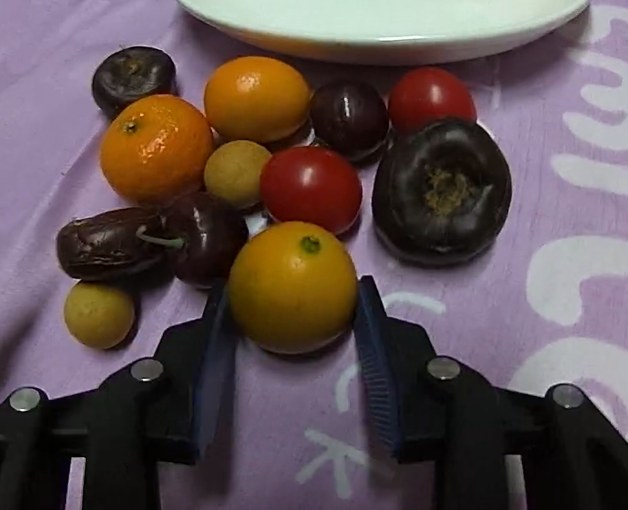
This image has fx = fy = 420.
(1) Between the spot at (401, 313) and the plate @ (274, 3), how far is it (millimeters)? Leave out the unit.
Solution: 173
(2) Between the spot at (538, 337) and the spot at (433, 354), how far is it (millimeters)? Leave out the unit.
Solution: 50
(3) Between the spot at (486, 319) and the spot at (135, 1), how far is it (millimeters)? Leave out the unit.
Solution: 284
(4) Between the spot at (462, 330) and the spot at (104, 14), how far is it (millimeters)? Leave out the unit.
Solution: 289
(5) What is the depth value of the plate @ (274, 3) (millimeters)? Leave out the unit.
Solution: 196
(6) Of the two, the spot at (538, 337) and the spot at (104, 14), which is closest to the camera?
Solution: spot at (538, 337)
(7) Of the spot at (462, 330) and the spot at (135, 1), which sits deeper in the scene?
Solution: spot at (135, 1)
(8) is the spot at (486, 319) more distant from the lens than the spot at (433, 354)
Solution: yes
